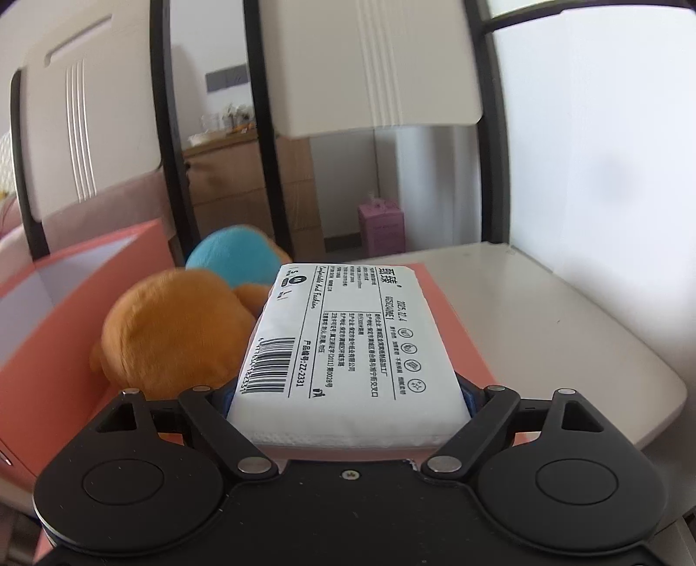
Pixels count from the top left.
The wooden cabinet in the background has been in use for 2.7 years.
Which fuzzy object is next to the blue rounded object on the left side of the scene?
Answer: An orange plush object is next to the blue one.
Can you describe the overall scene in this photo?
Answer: A black gripper is in the foreground with a white printed package between its two sides. An orange plush object and a blue rounded one sit to the left, near an open salmon-coloured box. Behind them are pale chairs with dark frames, a wooden cabinet and a pink bag-like item.
The tissue pack at [348, 348] — depth? Tell me briefly.
Answer: That's 11.3cm.
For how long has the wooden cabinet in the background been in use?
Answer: The wooden cabinet has been in use for 2.7 years.
What's the spatial distance between the surface at [560, 263] and the tissue pack at [348, 348]? Tell me briefly.
Answer: About 35.8cm, straight-line.
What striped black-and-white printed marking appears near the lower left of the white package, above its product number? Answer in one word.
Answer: Barcode
Which one is more distant from the lens: the surface at [237, 95] or the surface at [560, 263]? Tell me briefly.
Answer: The surface at [237, 95] is the more distant one.
